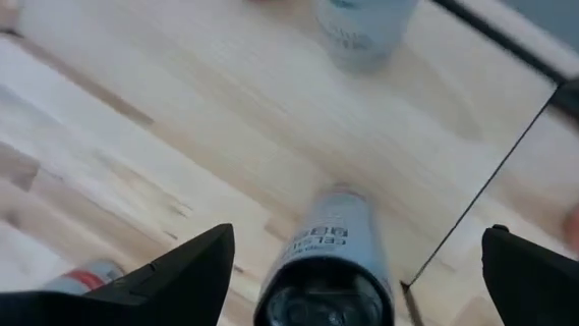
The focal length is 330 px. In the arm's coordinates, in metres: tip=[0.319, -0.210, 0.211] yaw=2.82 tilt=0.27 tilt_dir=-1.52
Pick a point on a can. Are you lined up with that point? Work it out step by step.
Can: at (325, 295)
Going straight down, the gripper lands at: (364, 187)
Offset right in the picture ~ -0.013 m
Offset up in the picture ~ -0.024 m
Picture right, in the arm's axes = (cos(yaw), sin(yaw)) = (cos(2.82), sin(2.82)) = (-0.949, 0.316)
Picture up, in the arm's axes = (-sin(yaw), cos(yaw)) = (-0.316, -0.949)
Move = offset right * picture right + offset up * picture up = -0.013 * (-0.949, 0.316) + (-0.024) * (-0.316, -0.949) = (0.020, 0.019) m
Target = tip + move = (0.319, -0.210) + (0.020, 0.019) = (0.339, -0.191) m
Distance to move = sqrt(0.020**2 + 0.019**2) = 0.028 m
Lined up (within 0.02 m)? 0.028 >= 0.02, so no
